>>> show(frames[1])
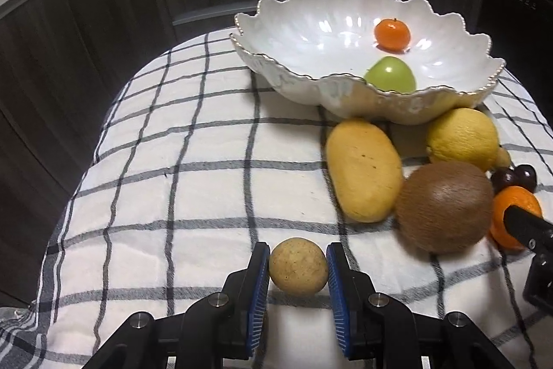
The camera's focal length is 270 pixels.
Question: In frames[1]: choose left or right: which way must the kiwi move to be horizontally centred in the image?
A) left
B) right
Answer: A) left

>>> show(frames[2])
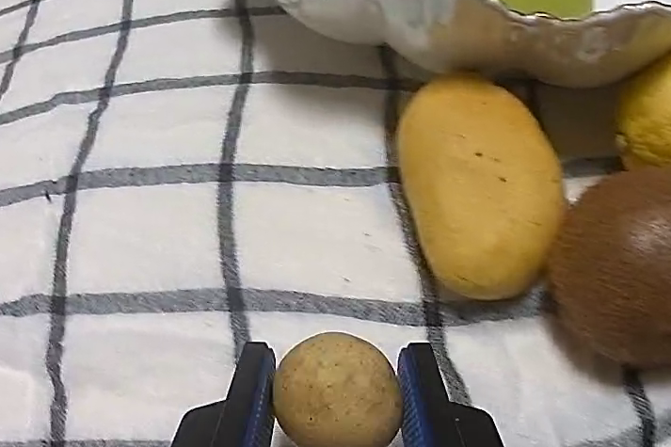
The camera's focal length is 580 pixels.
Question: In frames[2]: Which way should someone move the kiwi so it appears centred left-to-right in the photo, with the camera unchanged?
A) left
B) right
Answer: A) left

